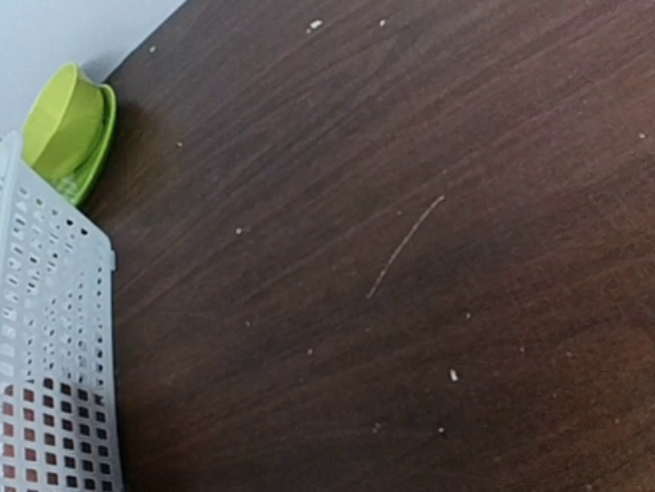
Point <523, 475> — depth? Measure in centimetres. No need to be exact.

17

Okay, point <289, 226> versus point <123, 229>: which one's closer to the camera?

point <289, 226>

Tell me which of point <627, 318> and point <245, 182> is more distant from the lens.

point <245, 182>

